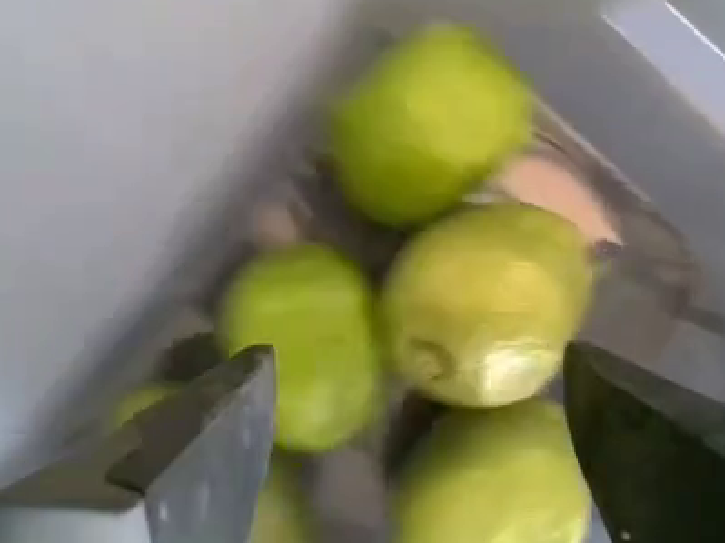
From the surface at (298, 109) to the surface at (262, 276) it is 0.062 m.
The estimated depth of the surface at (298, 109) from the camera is 0.183 m.
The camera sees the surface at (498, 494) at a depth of 0.153 m.
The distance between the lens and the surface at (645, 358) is 0.192 m.
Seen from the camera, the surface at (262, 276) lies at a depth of 0.147 m.
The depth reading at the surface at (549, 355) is 0.142 m.
